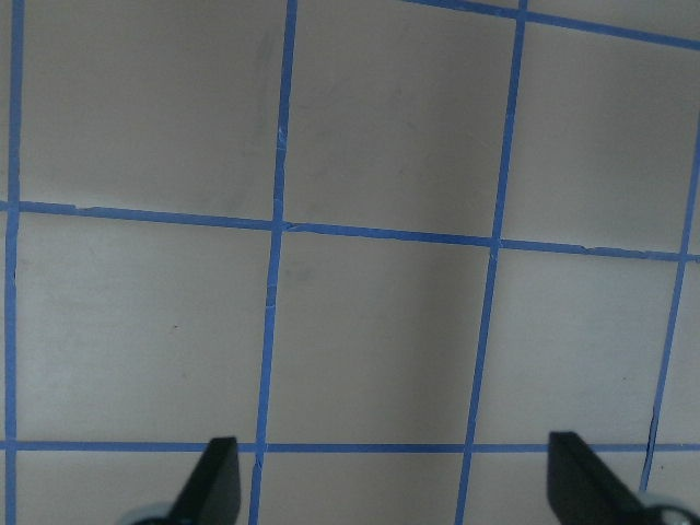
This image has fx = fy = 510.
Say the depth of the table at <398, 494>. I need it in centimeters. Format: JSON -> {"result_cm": 56.6}
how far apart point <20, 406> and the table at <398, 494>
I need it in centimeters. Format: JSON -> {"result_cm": 40.1}
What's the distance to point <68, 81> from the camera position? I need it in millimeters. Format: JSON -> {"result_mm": 458}
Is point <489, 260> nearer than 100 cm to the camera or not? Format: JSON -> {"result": true}
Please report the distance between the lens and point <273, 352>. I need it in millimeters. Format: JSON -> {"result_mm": 522}
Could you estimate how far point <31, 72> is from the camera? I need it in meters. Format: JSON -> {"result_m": 0.452}
